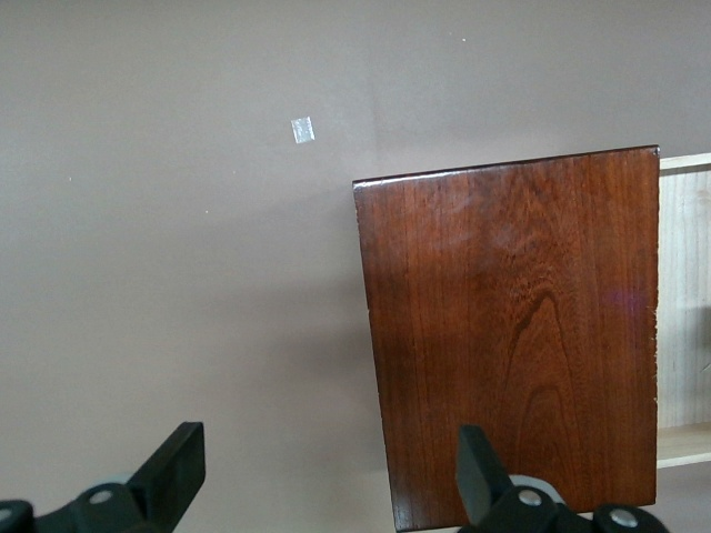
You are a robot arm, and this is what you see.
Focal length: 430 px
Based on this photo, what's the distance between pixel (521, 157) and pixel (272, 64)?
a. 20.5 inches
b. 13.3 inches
b

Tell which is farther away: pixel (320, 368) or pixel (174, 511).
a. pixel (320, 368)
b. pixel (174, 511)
a

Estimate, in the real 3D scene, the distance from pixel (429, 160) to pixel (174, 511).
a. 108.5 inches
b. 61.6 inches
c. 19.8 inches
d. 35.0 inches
c

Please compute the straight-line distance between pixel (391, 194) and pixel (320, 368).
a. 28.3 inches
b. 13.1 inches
b

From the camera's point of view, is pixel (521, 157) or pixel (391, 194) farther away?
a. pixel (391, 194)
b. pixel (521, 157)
b

